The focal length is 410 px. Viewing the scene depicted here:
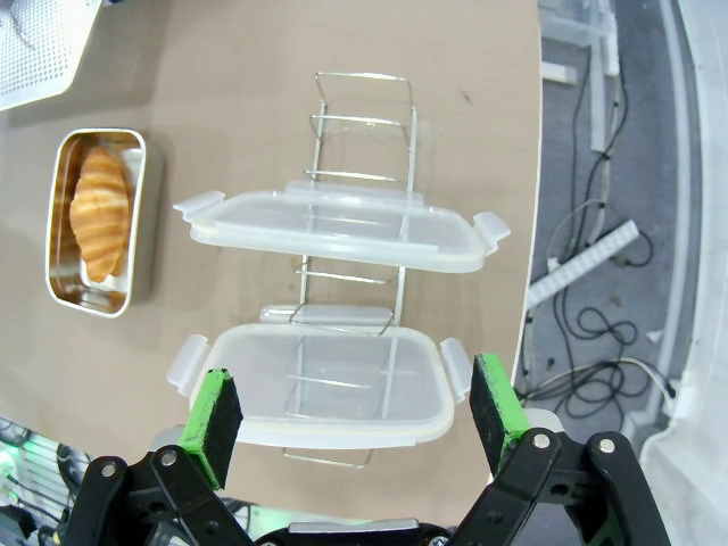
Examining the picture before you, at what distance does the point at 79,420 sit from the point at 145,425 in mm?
121

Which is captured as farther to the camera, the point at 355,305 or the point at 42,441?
the point at 42,441

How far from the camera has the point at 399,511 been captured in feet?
1.348

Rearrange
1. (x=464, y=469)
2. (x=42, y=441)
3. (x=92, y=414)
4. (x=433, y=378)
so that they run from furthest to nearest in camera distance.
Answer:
(x=42, y=441) > (x=92, y=414) > (x=464, y=469) > (x=433, y=378)

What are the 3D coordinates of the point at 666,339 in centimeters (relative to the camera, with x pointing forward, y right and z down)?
(120.6, 109.0, 20.7)

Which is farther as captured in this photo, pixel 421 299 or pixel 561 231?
pixel 561 231

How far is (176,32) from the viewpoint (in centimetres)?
36.4

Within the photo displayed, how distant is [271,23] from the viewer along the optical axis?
35.5 centimetres

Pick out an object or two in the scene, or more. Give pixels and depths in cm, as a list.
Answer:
- lids (330,386): 29.2 cm
- container (149,206): 36.8 cm

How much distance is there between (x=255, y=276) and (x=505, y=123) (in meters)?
0.279

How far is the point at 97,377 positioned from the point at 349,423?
0.366 metres

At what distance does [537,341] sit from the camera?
126.5 centimetres

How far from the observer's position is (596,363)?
1.253 m

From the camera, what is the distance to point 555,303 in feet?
4.062

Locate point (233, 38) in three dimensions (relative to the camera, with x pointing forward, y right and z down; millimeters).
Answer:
(361, -134, -251)

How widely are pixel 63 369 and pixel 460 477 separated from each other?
0.505 meters

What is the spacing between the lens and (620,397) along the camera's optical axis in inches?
49.47

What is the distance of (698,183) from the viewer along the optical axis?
1073mm
